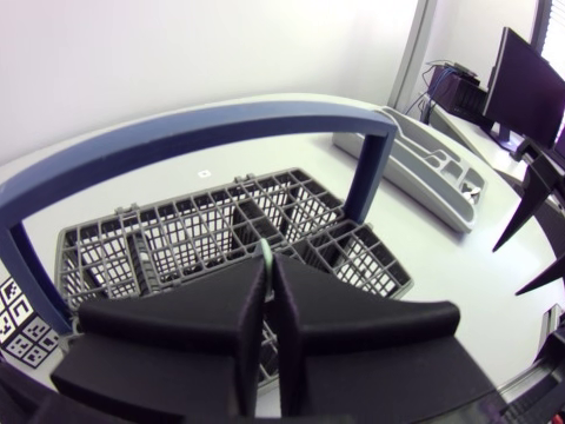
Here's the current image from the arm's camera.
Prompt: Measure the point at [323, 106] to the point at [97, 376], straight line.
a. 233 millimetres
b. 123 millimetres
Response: b

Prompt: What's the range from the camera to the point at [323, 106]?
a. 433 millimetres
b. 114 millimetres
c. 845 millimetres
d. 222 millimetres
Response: b

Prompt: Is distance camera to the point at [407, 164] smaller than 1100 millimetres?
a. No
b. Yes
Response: b

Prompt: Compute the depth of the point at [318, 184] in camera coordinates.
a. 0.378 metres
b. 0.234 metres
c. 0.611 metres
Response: b

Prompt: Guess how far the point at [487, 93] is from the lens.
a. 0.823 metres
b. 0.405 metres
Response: a

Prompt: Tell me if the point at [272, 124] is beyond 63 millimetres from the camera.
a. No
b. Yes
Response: b

